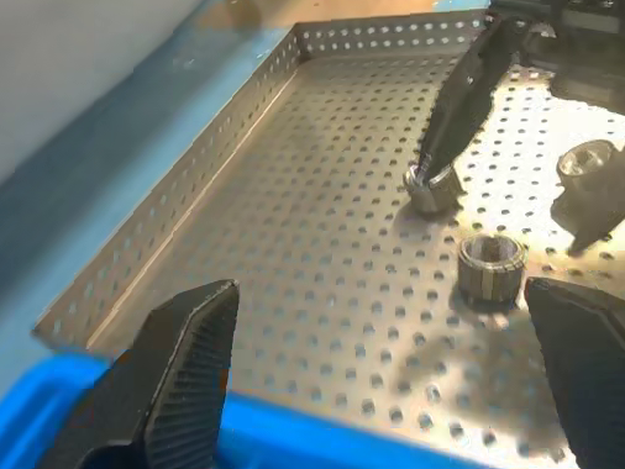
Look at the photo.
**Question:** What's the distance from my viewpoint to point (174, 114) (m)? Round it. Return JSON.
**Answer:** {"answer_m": 0.54}

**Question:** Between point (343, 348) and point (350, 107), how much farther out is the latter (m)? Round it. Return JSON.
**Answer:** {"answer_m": 0.17}

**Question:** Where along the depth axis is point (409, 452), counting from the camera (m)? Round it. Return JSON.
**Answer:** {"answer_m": 0.16}

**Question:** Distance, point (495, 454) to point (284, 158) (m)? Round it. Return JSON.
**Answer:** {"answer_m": 0.28}

